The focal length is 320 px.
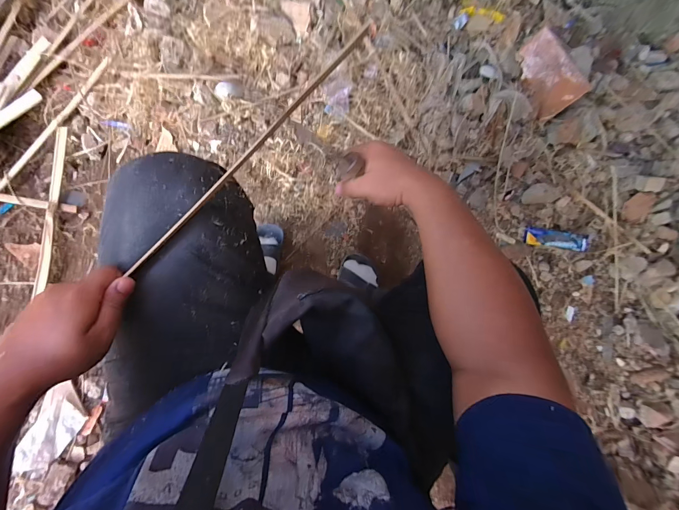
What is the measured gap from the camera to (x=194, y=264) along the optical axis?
35.6 centimetres

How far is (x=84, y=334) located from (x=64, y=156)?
665mm

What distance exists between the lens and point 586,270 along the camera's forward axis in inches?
35.83

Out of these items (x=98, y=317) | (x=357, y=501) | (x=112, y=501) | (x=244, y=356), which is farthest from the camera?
(x=98, y=317)

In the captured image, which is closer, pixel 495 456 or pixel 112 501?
pixel 112 501

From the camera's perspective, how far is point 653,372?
2.854 feet

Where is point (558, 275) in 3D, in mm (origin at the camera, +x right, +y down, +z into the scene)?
(610, 56, 879)

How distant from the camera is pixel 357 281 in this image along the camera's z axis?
740mm

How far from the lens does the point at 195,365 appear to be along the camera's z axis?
0.36 metres

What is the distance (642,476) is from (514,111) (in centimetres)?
98.8

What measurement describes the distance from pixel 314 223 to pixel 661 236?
1038 mm

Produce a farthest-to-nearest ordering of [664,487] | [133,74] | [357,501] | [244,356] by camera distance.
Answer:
[664,487], [133,74], [244,356], [357,501]

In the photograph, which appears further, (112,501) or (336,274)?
(336,274)

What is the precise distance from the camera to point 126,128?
2.467ft

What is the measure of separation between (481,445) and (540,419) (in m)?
0.05

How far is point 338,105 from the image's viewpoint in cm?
81.6

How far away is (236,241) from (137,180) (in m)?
0.12

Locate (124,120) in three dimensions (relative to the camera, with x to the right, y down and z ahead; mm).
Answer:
(-512, -319, 753)

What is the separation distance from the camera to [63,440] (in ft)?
2.13

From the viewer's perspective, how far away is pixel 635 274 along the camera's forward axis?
90.5 centimetres

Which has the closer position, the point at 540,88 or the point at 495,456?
the point at 495,456

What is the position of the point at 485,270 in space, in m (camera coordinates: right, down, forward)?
(0.146, 0.015, 0.317)

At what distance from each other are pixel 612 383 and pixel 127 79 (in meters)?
1.48
